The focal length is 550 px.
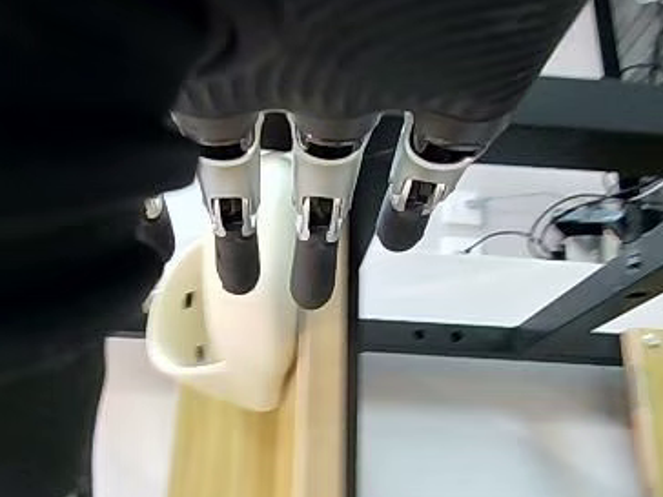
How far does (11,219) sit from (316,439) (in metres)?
0.183

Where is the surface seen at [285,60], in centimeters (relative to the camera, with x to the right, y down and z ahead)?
(-0.6, -2.3, 7.0)

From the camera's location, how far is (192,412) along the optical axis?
395mm

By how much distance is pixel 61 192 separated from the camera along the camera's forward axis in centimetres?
4.7

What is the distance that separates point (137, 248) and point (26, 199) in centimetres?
1.5

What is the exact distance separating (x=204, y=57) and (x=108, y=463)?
1.436 feet

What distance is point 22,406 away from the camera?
51mm

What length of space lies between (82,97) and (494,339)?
0.455m

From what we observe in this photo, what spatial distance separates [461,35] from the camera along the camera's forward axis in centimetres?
7.0

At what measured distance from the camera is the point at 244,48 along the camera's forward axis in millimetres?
65

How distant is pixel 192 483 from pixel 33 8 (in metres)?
0.392

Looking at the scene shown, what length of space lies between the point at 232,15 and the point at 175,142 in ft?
0.044

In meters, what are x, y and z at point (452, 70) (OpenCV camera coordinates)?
(0.015, -0.023, 0.076)

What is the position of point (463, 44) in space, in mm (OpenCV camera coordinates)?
(16, -24, 71)

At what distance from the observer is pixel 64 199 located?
4.7cm

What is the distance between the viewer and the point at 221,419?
394mm

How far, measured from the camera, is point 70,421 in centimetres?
5.7

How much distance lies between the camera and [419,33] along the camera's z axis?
6.8 centimetres
